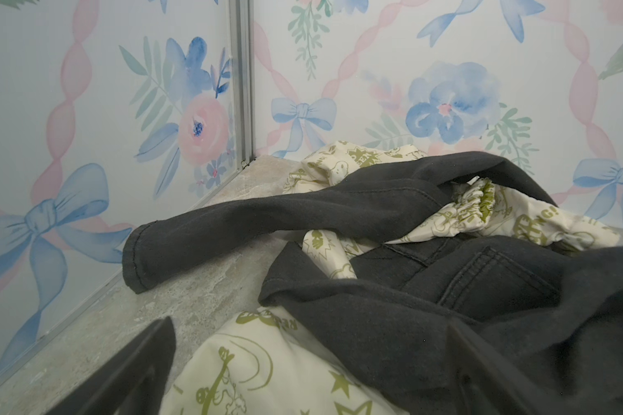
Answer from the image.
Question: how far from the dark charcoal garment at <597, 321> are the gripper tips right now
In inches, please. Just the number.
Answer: 6.3

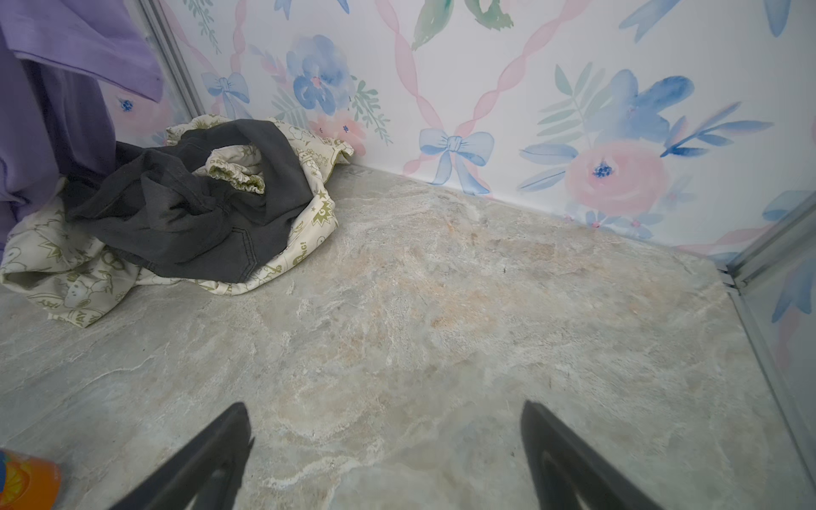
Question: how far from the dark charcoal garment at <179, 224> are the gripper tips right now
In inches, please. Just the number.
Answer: 15.2

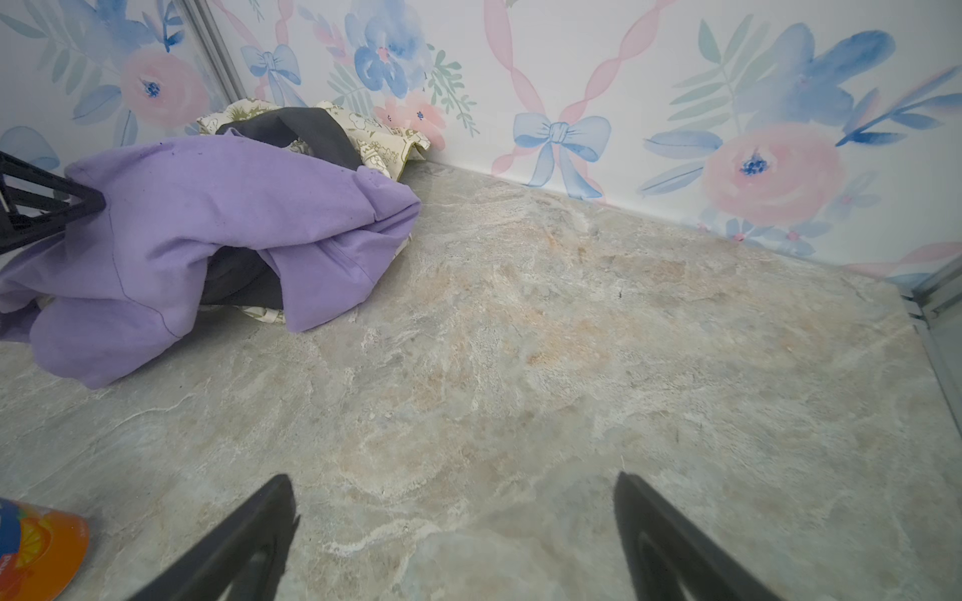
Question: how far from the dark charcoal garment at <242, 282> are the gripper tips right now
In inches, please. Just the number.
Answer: 15.1

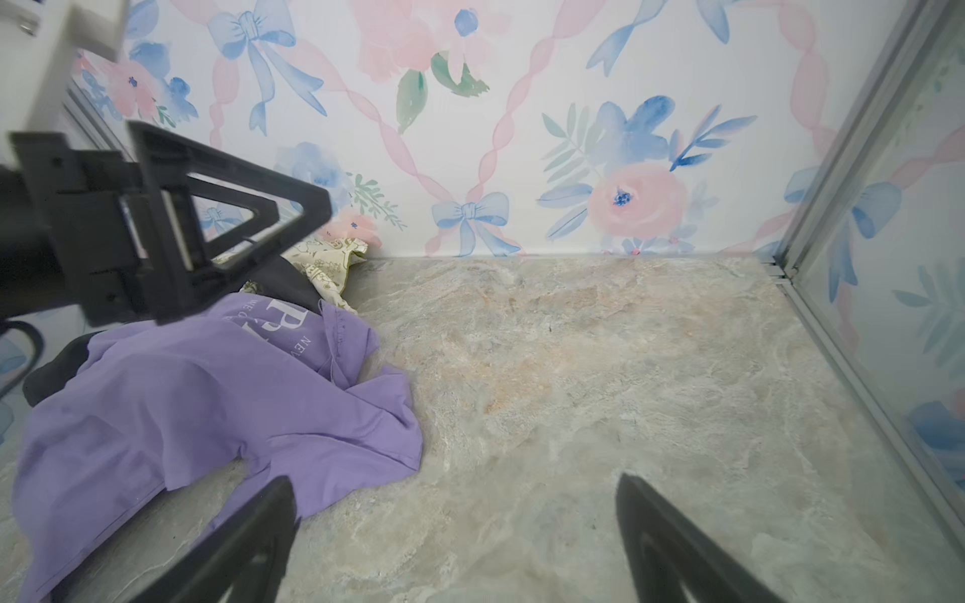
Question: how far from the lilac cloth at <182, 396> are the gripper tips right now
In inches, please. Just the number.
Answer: 14.0

